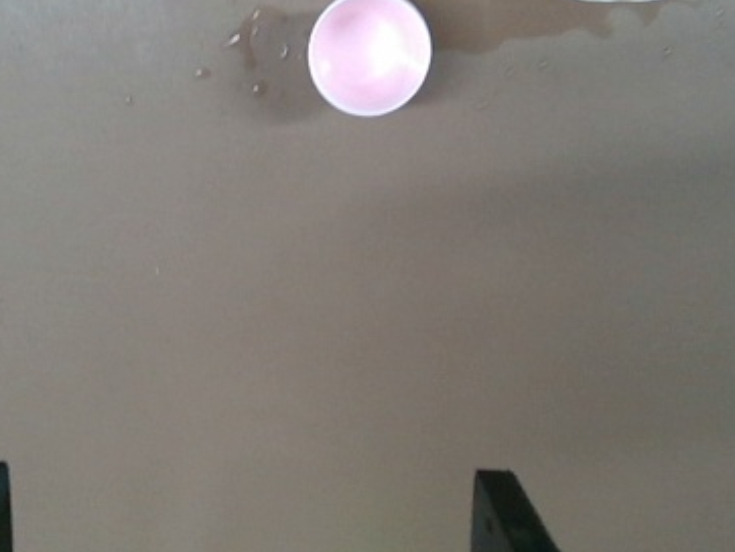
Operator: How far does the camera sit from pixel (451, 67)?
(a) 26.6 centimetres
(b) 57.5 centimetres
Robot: b
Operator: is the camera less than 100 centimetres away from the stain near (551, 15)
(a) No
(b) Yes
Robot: b
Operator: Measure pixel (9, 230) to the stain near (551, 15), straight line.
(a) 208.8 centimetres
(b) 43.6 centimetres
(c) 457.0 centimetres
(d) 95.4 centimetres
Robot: b
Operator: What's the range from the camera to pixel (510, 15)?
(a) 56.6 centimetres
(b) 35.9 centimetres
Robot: a
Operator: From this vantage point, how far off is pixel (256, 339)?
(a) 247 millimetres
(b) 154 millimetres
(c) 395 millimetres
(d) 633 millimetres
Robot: d
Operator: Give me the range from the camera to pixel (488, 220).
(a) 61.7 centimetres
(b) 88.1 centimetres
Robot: a
